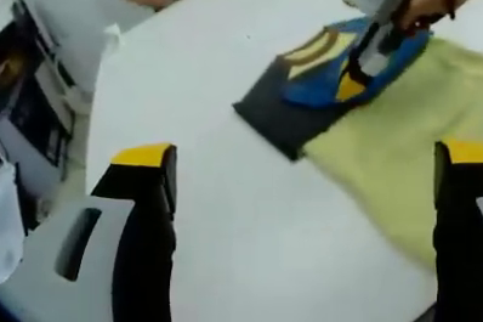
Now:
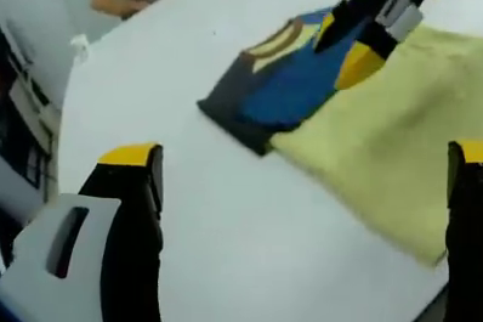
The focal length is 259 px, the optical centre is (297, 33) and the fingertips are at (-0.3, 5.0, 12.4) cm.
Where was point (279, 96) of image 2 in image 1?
[312, 104]
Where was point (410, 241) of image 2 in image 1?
[417, 248]
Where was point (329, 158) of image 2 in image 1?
[354, 167]
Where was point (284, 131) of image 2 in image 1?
[315, 139]
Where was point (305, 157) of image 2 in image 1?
[332, 164]
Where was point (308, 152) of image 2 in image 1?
[336, 160]
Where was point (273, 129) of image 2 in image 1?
[305, 136]
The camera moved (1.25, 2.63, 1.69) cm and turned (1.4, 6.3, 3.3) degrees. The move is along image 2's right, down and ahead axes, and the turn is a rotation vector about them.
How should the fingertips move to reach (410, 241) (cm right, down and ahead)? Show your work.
Same point in image 1: (417, 248)
Lens distortion: too large to triangulate
Depth by eye ≈ 15.8 cm
Right of the camera ≈ 10.0 cm
Down from the camera ≈ 18.5 cm
From the fingertips = (right, down, depth) − fingertips = (10.0, 18.5, 15.8) − (-0.3, 5.0, 12.4) = (10.3, 13.5, 3.4) cm
Between the fingers? no
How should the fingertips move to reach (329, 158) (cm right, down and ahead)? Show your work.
Same point in image 1: (354, 167)
Lens distortion: too large to triangulate
Depth by eye ≈ 25.8 cm
Right of the camera ≈ 3.5 cm
Down from the camera ≈ 13.6 cm
From the fingertips = (right, down, depth) − fingertips = (3.5, 13.6, 25.8) − (-0.3, 5.0, 12.4) = (3.8, 8.6, 13.4) cm
Between the fingers? no
